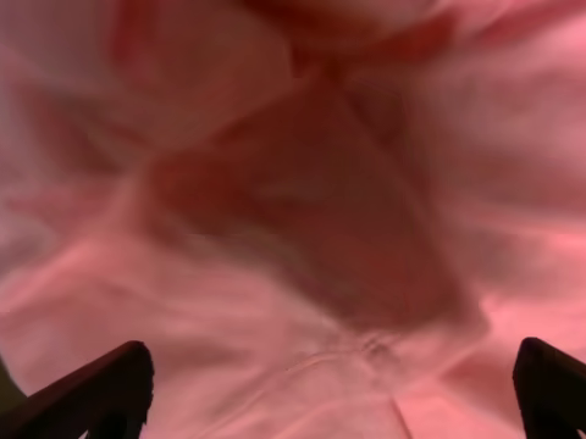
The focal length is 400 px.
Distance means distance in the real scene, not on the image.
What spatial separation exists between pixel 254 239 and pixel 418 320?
63mm

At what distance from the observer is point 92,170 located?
5.82 inches

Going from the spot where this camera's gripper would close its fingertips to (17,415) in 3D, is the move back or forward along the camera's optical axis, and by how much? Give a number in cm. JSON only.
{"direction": "back", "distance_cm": 3.0}

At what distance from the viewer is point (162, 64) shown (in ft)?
0.444

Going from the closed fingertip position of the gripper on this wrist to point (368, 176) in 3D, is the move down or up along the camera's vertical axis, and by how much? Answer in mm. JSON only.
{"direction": "up", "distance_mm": 48}

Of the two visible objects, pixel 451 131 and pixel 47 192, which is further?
pixel 47 192

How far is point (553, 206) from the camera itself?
11.8 cm

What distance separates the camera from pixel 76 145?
0.147 meters

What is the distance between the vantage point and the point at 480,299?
0.419ft

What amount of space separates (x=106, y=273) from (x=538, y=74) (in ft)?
0.532

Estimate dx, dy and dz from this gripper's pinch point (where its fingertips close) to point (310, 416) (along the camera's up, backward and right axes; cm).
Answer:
(-4.0, -5.3, 0.0)

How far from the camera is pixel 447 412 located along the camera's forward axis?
0.449 ft

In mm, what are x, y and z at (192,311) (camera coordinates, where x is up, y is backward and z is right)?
(-34, -150, -37)

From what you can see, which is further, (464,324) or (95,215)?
(95,215)

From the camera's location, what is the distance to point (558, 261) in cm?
12.0

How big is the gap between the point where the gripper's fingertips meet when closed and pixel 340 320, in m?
0.045

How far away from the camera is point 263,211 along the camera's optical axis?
137 millimetres

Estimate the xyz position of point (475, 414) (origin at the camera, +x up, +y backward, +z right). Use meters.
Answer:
(-0.069, -0.135, 0.065)

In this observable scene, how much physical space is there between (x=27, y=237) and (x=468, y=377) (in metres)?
0.171

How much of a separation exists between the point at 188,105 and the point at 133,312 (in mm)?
80

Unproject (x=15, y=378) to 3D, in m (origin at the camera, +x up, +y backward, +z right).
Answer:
(-0.066, -0.172, -0.114)

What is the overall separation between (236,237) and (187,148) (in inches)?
1.37

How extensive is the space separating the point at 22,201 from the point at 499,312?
17.7 cm

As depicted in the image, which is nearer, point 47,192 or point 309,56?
point 309,56

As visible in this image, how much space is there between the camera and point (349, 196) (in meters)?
0.131
